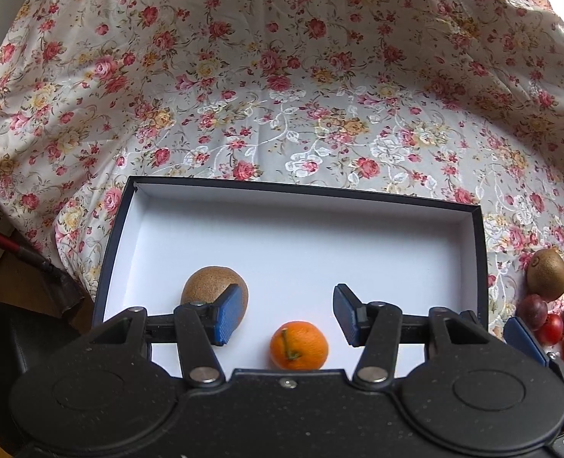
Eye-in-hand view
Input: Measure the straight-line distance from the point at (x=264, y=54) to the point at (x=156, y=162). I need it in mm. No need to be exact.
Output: Approximately 181 mm.
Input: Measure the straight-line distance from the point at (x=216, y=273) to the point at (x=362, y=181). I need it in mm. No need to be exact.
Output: Approximately 158 mm.
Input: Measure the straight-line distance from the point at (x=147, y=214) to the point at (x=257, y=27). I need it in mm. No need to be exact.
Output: Approximately 245 mm.
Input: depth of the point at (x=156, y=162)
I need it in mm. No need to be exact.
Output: Estimated at 287 mm.
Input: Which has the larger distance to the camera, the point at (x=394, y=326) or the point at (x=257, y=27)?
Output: Farther: the point at (x=257, y=27)
